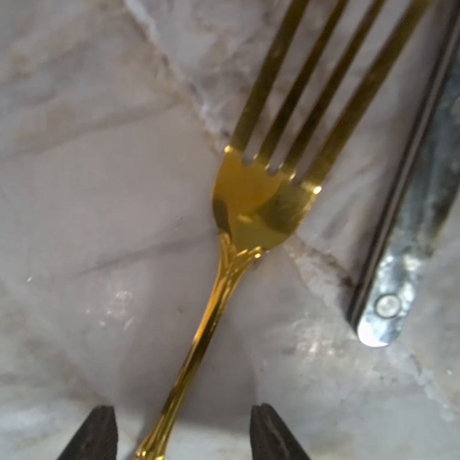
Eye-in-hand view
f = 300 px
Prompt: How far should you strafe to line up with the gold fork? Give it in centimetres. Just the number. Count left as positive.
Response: -2.1

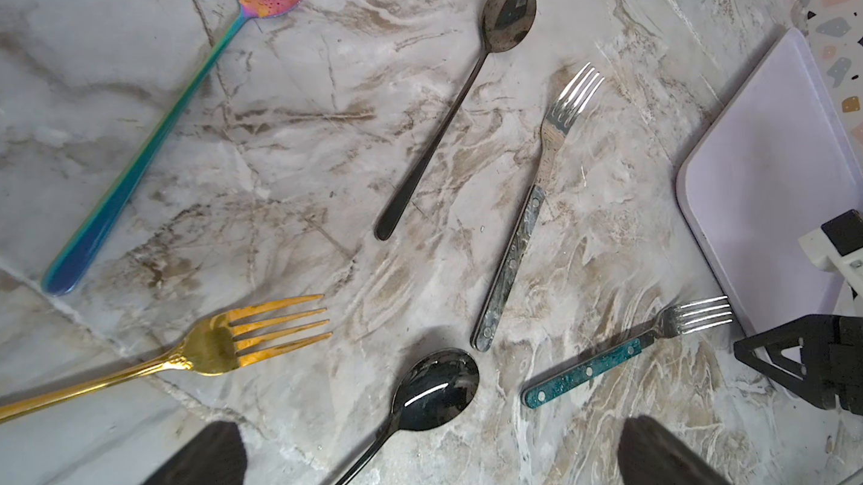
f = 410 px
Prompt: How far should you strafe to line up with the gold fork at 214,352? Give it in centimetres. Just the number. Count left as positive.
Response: 10.4

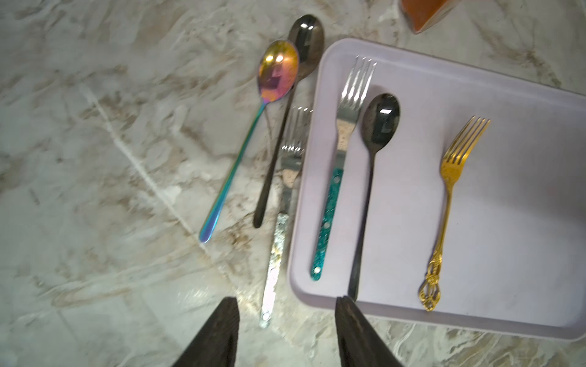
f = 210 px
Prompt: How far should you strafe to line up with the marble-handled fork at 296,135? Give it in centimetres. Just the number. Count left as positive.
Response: -0.7

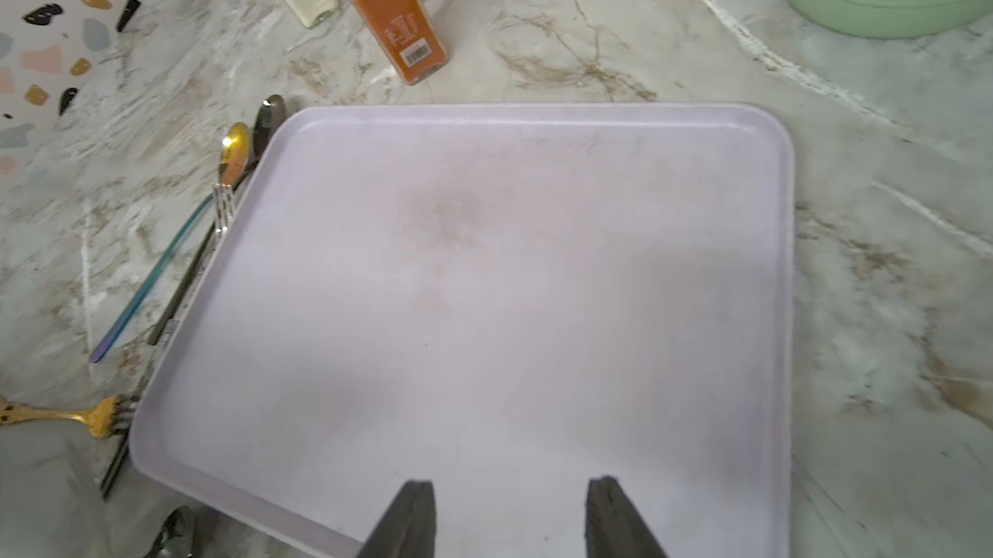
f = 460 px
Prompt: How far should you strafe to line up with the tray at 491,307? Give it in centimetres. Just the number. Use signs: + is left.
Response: 1.4

